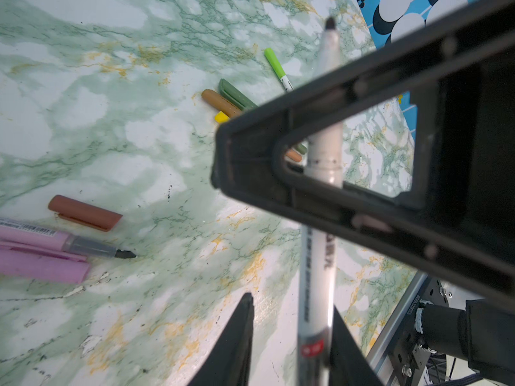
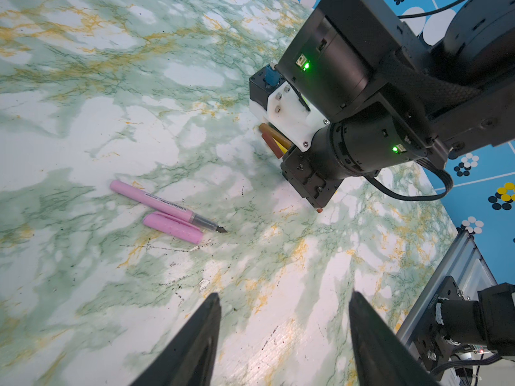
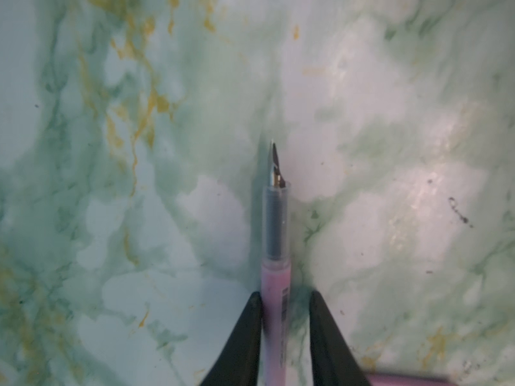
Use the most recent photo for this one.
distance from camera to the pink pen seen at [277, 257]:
8.3 cm.
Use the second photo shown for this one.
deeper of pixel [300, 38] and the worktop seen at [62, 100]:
The worktop seen at [62, 100].
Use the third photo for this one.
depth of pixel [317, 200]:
8.1 cm.
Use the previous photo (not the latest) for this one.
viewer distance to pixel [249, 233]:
28.0 cm.
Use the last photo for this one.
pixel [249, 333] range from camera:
7.3 cm.
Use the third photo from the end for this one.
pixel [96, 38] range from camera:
20.9 cm.
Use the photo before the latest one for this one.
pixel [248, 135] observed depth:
32.8 cm.
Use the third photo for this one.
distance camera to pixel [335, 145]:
7.2 cm.
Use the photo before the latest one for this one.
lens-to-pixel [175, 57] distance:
31.8 cm.
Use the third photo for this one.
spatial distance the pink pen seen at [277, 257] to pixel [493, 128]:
8.4 cm.
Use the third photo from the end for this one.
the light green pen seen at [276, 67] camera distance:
29.8 cm.
